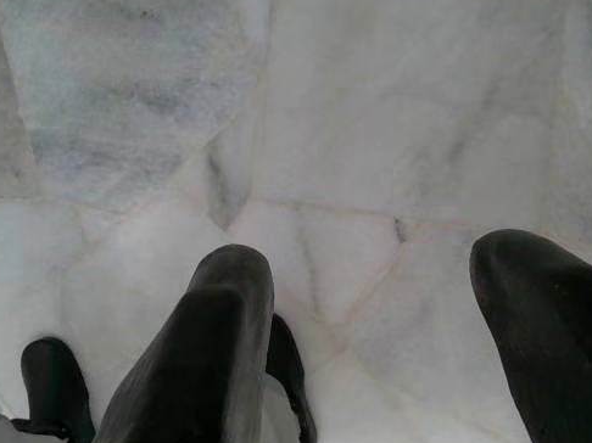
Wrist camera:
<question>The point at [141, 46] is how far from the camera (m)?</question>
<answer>0.676 meters</answer>
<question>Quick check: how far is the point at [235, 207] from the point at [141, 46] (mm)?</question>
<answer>252 millimeters</answer>
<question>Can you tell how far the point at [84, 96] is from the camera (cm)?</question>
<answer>67.7 centimeters</answer>
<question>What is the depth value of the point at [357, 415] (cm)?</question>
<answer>63.7 centimeters</answer>
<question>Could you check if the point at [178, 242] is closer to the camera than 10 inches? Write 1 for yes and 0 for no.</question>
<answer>0</answer>
